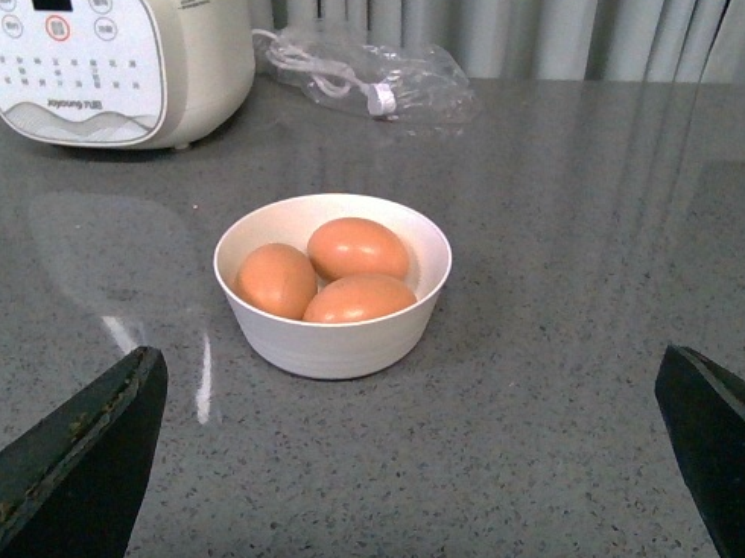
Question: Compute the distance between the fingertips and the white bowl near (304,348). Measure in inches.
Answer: about 6.8 in

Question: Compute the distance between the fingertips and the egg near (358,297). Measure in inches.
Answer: about 6.8 in

